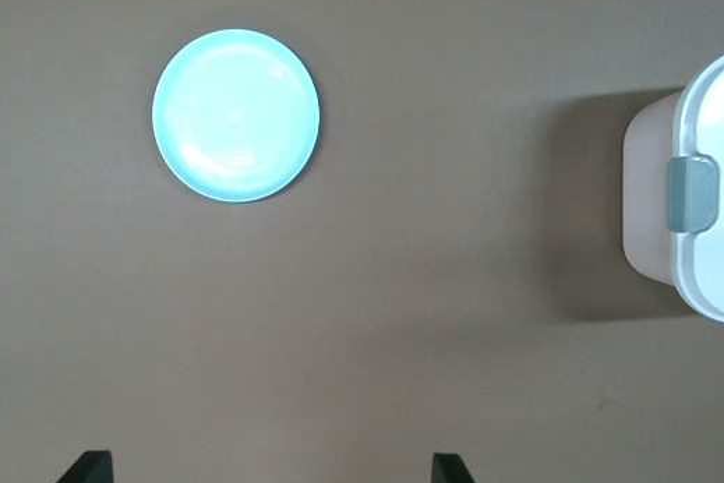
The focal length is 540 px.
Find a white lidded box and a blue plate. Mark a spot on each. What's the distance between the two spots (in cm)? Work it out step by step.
White lidded box: at (709, 190), depth ≈ 45.6 cm
Blue plate: at (235, 116), depth ≈ 60.8 cm
Gap in the image plane ≈ 43.7 cm
Depth gap = 60.8 − 45.6 = 15.2 cm
Straight-line distance = √(gap in the image plane² + depth gap²) = √(43.7² + 15.2²) = 46.3 cm
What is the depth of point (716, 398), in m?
0.642
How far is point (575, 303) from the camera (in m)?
0.631
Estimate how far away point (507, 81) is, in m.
0.598
